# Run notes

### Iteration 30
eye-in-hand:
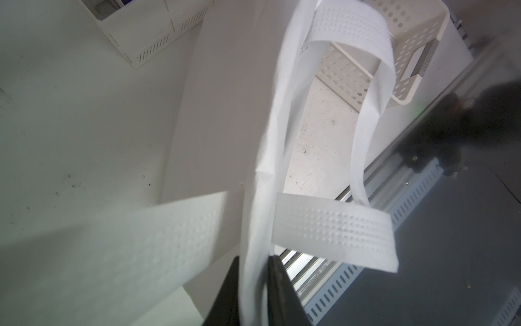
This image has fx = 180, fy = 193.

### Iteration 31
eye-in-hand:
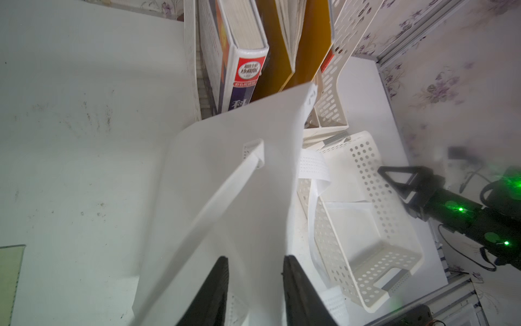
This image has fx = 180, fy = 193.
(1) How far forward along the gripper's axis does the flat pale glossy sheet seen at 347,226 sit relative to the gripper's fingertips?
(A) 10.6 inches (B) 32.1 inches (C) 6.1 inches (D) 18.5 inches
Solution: A
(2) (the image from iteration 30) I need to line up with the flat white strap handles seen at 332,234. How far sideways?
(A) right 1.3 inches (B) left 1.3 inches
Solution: A
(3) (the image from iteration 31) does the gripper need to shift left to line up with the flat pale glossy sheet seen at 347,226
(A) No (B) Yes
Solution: A
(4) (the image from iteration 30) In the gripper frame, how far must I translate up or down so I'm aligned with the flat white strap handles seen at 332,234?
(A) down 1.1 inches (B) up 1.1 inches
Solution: B
